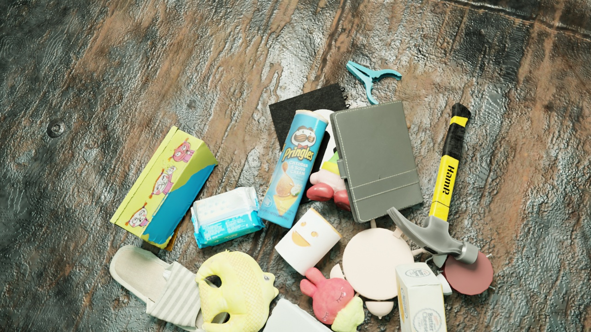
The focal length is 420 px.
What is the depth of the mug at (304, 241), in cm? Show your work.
Edges: (327, 221), (287, 262)
Physical span ≈ 11.1 cm
Apparent span = √((327 - 287)² + (262 - 221)²) = 57 px
Depth = focal length · physical span / apparent span = 420 · 11.1 / 57 = 81.8 cm
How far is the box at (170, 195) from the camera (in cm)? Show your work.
Edges: (197, 138), (136, 236)
Physical span ≈ 23.0 cm
Apparent span = √((197 - 136)² + (236 - 138)²) = 115 px
Depth = focal length · physical span / apparent span = 420 · 23.0 / 115 = 84.0 cm
